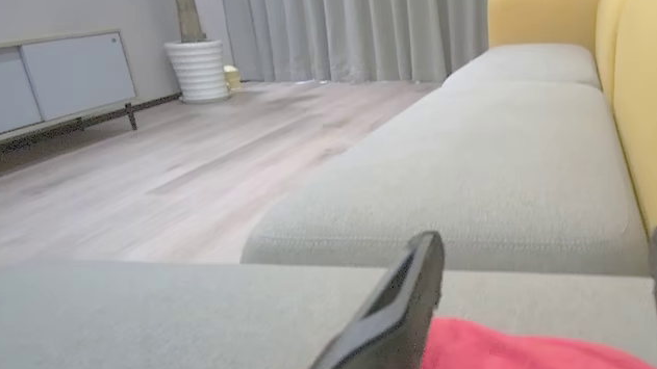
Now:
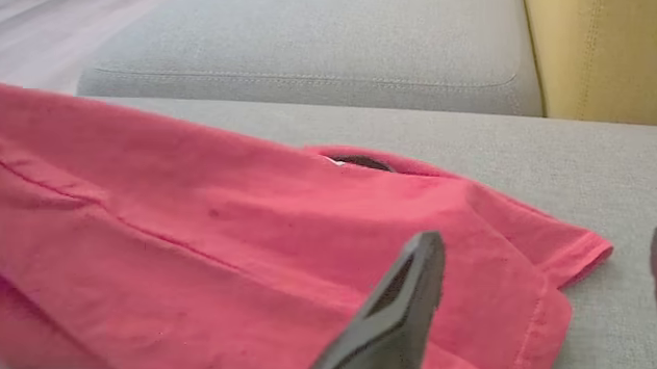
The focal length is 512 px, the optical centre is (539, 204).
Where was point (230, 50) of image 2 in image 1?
[372, 217]
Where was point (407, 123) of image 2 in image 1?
[533, 291]
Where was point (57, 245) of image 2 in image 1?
out of view
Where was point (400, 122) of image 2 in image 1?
[526, 290]
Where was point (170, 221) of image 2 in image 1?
out of view
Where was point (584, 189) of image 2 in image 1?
out of view
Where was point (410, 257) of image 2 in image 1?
on the gripper
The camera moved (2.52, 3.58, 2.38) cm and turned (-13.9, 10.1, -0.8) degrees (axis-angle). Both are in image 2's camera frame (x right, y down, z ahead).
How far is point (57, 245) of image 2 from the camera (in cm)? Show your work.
Match in image 1: out of view, so can't triangulate
Estimated depth ≈ 18.0 cm
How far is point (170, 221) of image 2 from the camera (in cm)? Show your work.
Match in image 1: out of view, so can't triangulate
Estimated depth ≈ 20.8 cm
